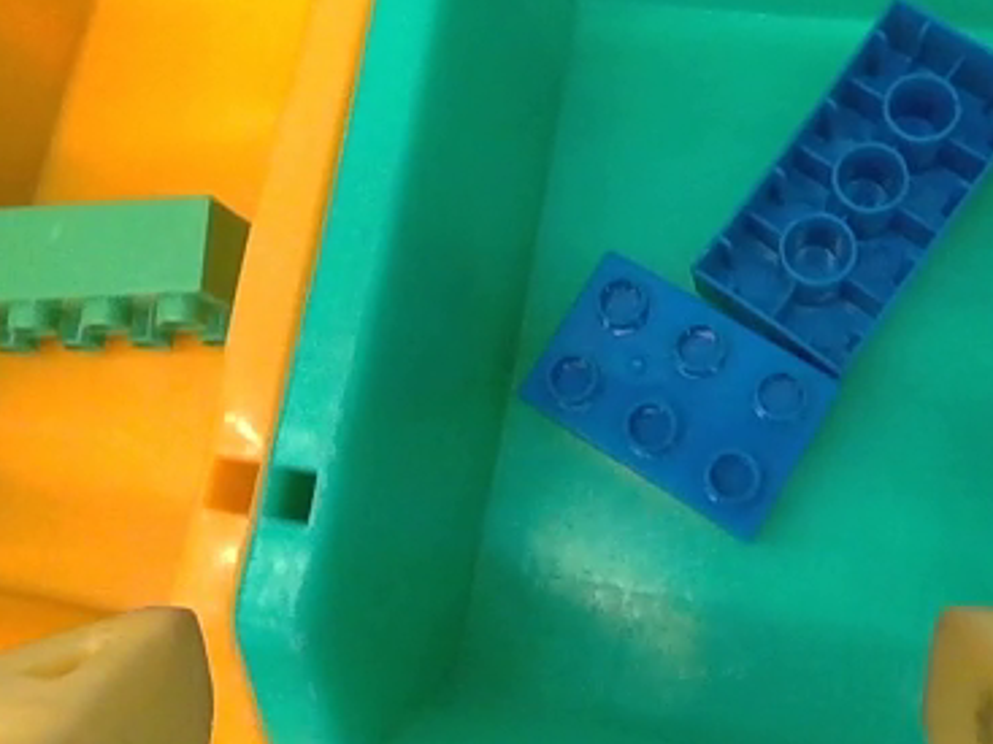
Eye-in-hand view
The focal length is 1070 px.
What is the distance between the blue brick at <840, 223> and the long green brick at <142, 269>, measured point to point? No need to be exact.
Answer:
Around 5 inches, point to point.
